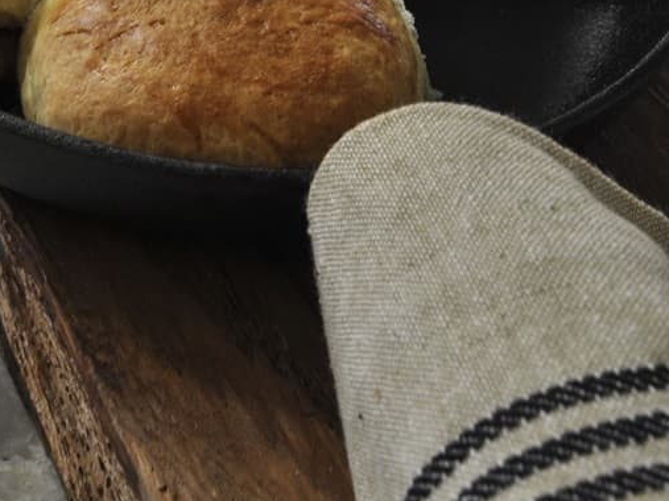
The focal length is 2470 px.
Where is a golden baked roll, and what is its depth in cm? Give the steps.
Location: (215, 37)
Opposite edges: (27, 28), (414, 44)
Apparent span = √((414 − 27)² + (44 − 28)²) = 387 px
True span ≈ 8.4 cm
Distance = focal length × true span ÷ apparent span = 2470 × 8.4 ÷ 387 = 53.6 cm
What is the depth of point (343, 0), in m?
0.538
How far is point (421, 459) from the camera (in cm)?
47.2
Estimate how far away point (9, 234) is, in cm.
56.0
